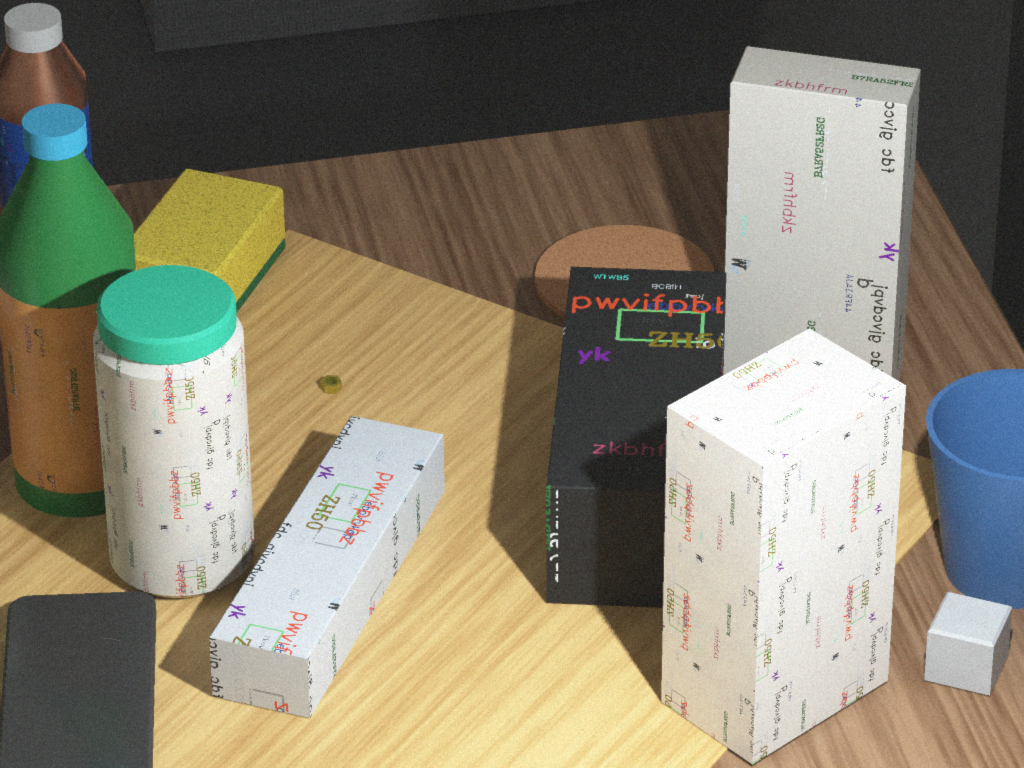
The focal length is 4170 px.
Distance between the point at (x=343, y=539) and the cube at (x=968, y=643) please
In feet, please. 1.0 feet
Find the depth of the box at (x=819, y=204). In feet, please. 6.8 feet
Report the depth difference of the point at (x=607, y=48) with respect to the cube at (x=968, y=643). In feet, please. 5.7 feet
Judging from the image, how far is the jar at (x=174, y=431) from the box at (x=819, y=204) in feet? 1.2 feet
depth check: the jar at (x=174, y=431) vs the point at (x=180, y=183), which is farther the point at (x=180, y=183)
Looking at this photo, what's the depth of the point at (x=660, y=322) in feet? 6.8 feet
How far away from the viewer does the point at (x=343, y=539) sit in feet? 6.5 feet
Camera-wise, the point at (x=718, y=608) or the point at (x=911, y=342), which is closer? the point at (x=718, y=608)
